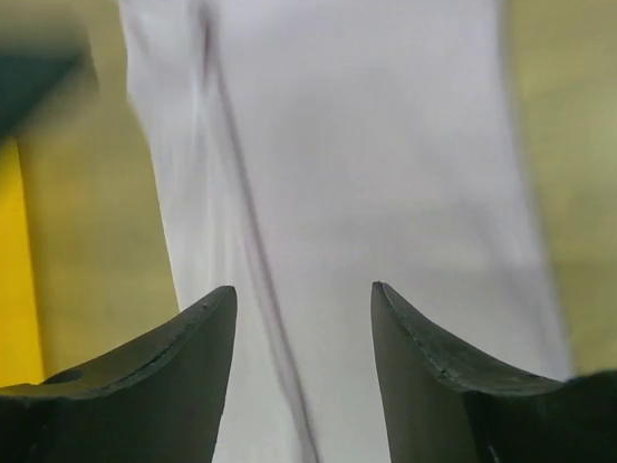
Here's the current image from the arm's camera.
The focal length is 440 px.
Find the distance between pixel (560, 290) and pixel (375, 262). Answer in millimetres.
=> 100 mm or so.
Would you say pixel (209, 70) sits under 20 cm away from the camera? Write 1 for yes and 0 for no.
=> 0
